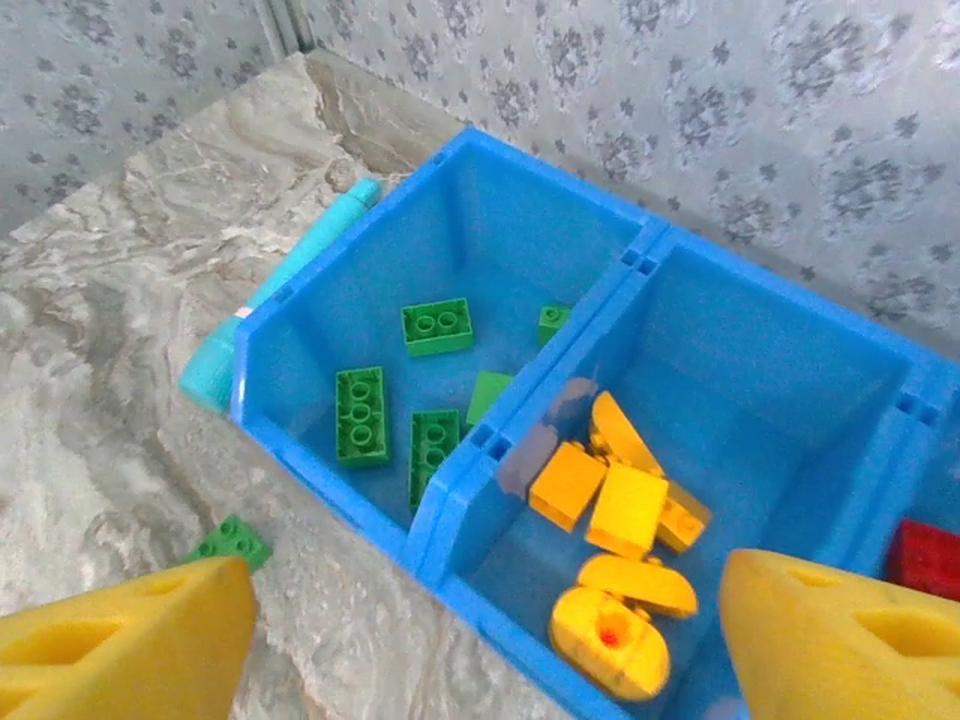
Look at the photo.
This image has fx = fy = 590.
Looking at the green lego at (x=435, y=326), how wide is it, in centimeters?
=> Approx. 4.9 centimetres.
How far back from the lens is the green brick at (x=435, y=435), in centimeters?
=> Approx. 38.2 centimetres.
